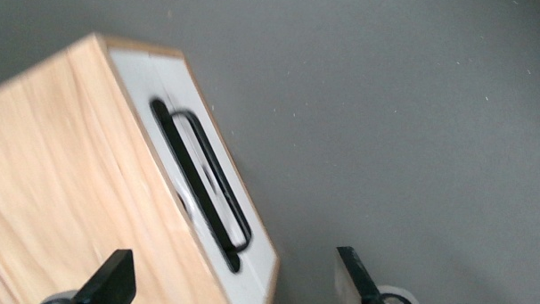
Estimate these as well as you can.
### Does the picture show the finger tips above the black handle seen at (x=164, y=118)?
No.

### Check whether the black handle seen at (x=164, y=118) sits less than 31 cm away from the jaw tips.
Yes.

